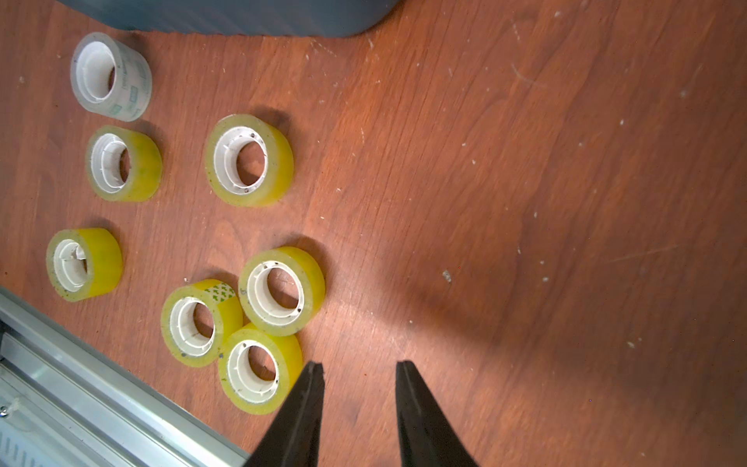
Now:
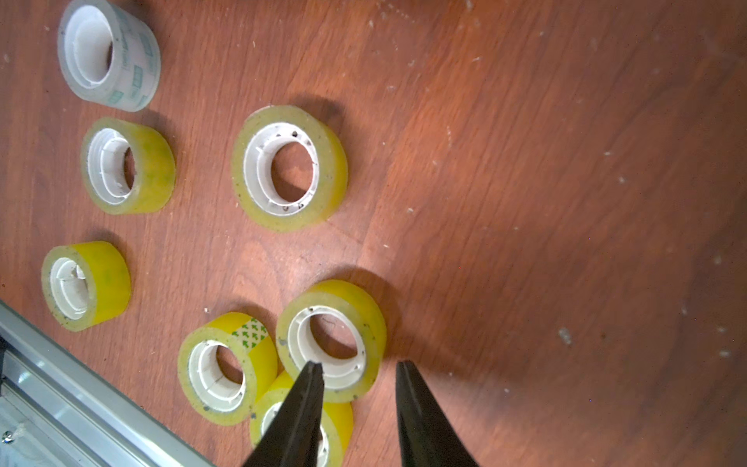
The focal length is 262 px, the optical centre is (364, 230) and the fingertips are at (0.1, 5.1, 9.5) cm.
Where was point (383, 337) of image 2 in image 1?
[322, 286]
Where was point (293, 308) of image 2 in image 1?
[251, 265]
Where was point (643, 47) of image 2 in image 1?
[479, 74]
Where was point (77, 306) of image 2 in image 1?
[75, 281]
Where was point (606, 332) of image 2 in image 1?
[473, 270]
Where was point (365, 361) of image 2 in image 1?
[306, 303]
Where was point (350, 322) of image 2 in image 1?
[295, 276]
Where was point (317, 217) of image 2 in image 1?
[268, 194]
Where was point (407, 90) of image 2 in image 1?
[333, 103]
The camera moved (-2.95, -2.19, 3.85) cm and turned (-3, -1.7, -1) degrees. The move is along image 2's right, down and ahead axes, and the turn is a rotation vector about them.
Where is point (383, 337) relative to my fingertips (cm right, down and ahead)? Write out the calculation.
Same point in image 1: (322, 286)
Lens distortion: small
Corrected for the turn = (322, 286) rotated by (3, 1.7, 1) degrees = (329, 271)
Disparity in y = 271 − 337 = -66 px
Pixels from centre = 271 − 230 = 41 px
Depth = (focal length × move down − pixels from centre × move ahead) / disparity = (262 × (-2.19) − 41 × 3.85) / (-66) = (-573.78 − 157.85) / (-66) = -731.63 / (-66) = 11.1 cm
Right of the camera ≈ 0.8 cm
Down from the camera ≈ 4.2 cm
Offset = (right, down, depth) − fingertips = (0.8, 4.2, 11.1) − (0.1, 5.1, 9.5) = (0.7, -0.9, 1.6) cm
Would the fingertips close on that exact spot? no
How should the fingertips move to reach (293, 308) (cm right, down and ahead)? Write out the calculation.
Same point in image 1: (251, 265)
Lens distortion: small
Corrected for the turn = (251, 265) rotated by (3, 1.7, 1) degrees = (260, 249)
Disparity in y = 249 − 308 = -59 px
Pixels from centre = 249 − 230 = 19 px
Depth = (focal length × move down − pixels from centre × move ahead) / disparity = (262 × (-2.19) − 19 × 3.85) / (-59) = (-573.78 − 73.15) / (-59) = -646.93 / (-59) = 11.0 cm
Right of the camera ≈ -3.0 cm
Down from the camera ≈ 3.0 cm
Offset = (right, down, depth) − fingertips = (-3.0, 3.0, 11.0) − (0.1, 5.1, 9.5) = (-3.1, -2.1, 1.5) cm
Would the fingertips close on that exact spot? no
